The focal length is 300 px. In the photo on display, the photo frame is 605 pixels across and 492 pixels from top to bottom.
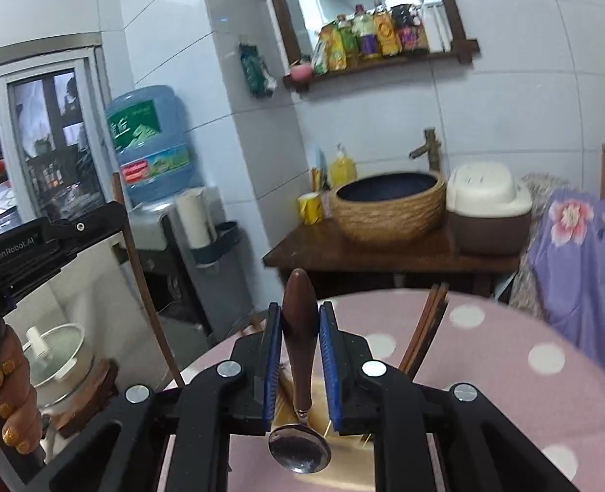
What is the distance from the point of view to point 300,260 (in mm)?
932

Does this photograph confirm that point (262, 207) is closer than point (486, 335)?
No

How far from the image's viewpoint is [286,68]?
1.101 m

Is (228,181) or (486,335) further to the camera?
(228,181)

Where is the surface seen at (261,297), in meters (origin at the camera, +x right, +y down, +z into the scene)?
(-0.166, 0.208, 1.193)

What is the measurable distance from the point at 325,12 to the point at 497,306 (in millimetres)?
1169

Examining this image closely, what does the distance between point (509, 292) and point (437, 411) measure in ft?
2.626

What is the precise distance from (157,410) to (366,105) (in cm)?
117.9

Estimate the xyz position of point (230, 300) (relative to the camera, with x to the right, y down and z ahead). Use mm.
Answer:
(-272, 209, 1111)

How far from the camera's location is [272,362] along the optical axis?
81 mm

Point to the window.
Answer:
[50,135]

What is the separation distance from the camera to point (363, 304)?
0.636 metres

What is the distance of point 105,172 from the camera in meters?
0.967

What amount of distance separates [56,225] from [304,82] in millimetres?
1121

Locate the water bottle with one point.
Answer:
(150,145)

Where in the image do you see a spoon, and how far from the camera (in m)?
(299, 340), 0.110 m

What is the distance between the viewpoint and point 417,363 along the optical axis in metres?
0.238

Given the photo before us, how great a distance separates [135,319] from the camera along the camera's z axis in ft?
3.462

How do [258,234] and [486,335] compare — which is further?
[258,234]

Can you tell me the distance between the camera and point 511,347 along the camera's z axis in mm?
396
